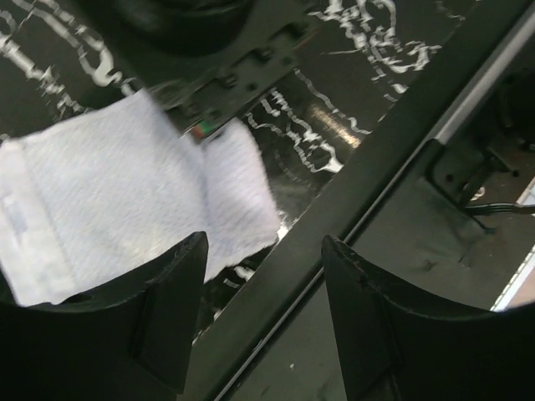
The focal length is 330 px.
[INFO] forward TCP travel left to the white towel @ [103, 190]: 2.9 in
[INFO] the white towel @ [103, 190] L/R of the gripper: left
